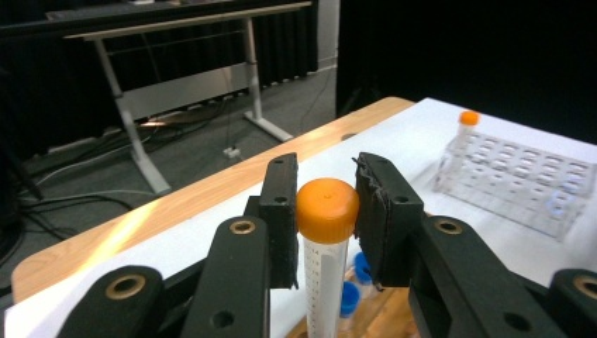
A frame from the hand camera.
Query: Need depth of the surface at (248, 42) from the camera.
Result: ~1.709 meters
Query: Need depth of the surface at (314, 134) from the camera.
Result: ~0.633 meters
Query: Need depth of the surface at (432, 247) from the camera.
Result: ~0.065 meters
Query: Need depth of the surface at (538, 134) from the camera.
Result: ~0.561 meters
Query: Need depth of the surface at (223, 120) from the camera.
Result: ~2.087 meters
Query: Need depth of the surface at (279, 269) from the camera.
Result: ~0.081 meters
